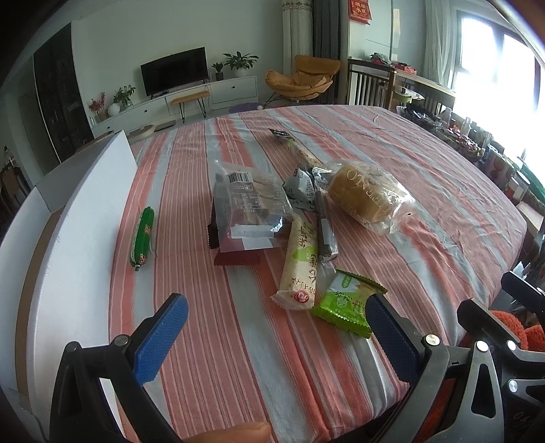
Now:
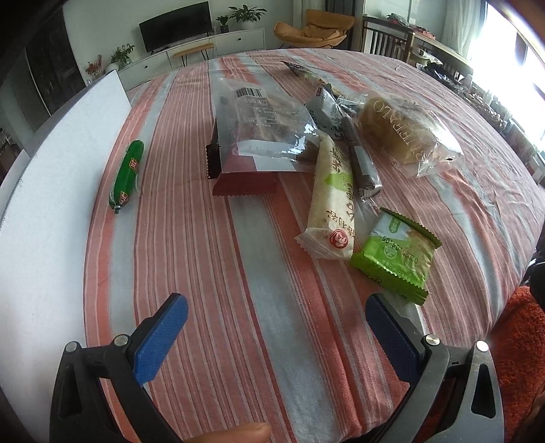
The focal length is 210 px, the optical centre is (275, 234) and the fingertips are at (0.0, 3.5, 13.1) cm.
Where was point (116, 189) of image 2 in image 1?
[136, 251]
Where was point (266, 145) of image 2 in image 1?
[251, 228]
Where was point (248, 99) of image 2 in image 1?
[238, 185]
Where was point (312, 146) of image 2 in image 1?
[288, 223]
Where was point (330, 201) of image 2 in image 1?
[295, 270]
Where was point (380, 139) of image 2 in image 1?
[352, 203]
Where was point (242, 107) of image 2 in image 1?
[233, 192]
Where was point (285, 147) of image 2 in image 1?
[266, 228]
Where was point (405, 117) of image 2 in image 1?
[372, 182]
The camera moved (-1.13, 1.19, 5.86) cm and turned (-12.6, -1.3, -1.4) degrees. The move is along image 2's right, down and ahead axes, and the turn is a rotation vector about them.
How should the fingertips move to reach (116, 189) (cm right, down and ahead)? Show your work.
Same point in image 1: (136, 251)
Lens distortion: too large to triangulate
Depth ≈ 14.6 cm
Right of the camera ≈ -14.3 cm
Down from the camera ≈ -4.0 cm
From the fingertips = (right, down, depth) − fingertips = (-14.3, -4.0, 14.6) − (0.0, 3.5, 13.1) = (-14.3, -7.5, 1.5) cm
If I closed now, would that point be between the fingertips? no
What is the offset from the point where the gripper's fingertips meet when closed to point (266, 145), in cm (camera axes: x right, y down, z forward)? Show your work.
Same point in image 1: (251, 228)
Lens distortion: too large to triangulate
Depth ≈ 13.7 cm
Right of the camera ≈ -0.6 cm
Down from the camera ≈ -6.2 cm
From the fingertips = (right, down, depth) − fingertips = (-0.6, -6.2, 13.7) − (0.0, 3.5, 13.1) = (-0.6, -9.7, 0.6) cm
If I closed now, would that point be between the fingertips? no
